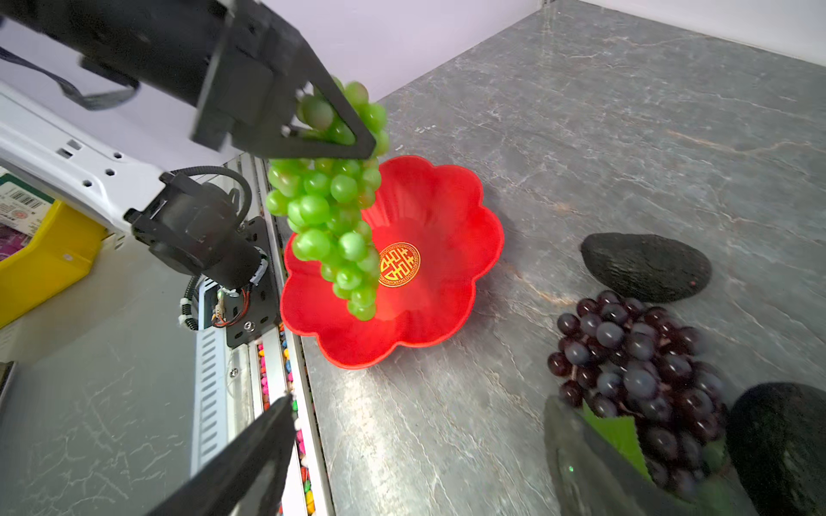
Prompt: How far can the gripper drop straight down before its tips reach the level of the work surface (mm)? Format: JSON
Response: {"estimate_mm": 190}

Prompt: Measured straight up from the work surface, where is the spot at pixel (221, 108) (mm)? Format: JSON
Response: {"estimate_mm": 243}

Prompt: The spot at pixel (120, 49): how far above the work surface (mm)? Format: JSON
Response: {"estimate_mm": 270}

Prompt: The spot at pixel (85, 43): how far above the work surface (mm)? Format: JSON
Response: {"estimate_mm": 276}

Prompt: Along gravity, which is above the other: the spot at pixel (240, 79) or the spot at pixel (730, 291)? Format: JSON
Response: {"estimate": "spot at pixel (240, 79)"}

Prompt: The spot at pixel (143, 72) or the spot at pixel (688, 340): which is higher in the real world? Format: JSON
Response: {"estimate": "spot at pixel (143, 72)"}

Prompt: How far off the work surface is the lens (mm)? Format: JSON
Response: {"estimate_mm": 293}

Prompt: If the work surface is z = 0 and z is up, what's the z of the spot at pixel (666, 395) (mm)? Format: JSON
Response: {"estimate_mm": 47}

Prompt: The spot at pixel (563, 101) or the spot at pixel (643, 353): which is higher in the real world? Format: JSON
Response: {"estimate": "spot at pixel (643, 353)"}

